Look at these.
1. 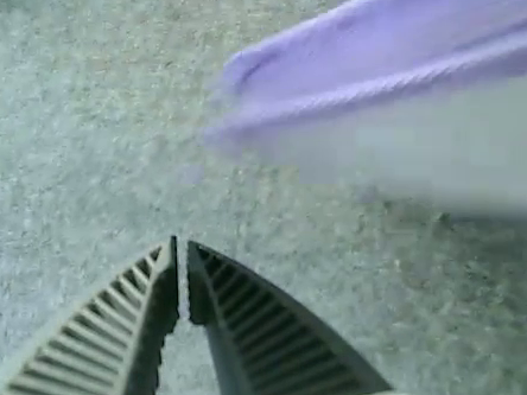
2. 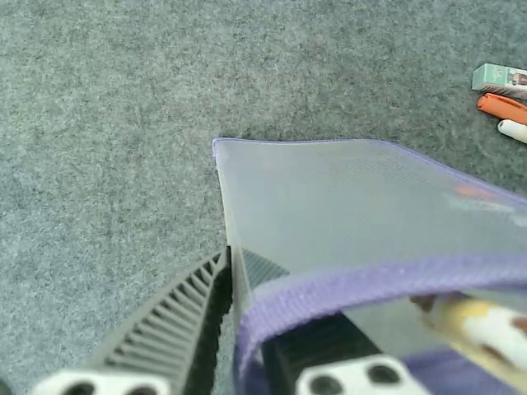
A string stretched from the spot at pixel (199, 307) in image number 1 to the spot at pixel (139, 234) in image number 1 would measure 8.4 in.
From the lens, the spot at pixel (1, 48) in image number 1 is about 14.9 in away.
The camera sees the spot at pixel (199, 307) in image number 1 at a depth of 4.6 in.
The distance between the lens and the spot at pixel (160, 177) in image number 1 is 13.0 in.
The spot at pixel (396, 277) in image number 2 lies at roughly 3.6 in from the camera.
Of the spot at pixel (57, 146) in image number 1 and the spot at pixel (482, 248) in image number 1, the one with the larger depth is the spot at pixel (57, 146) in image number 1.
